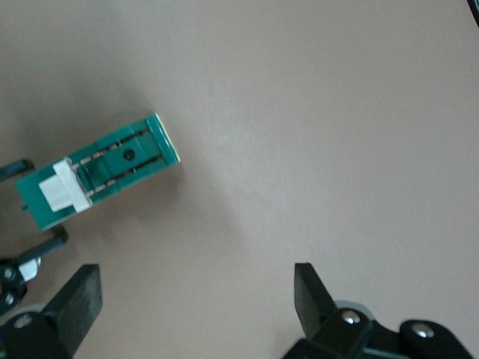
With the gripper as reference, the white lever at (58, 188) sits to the left.
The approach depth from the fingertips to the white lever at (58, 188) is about 3.0 inches.
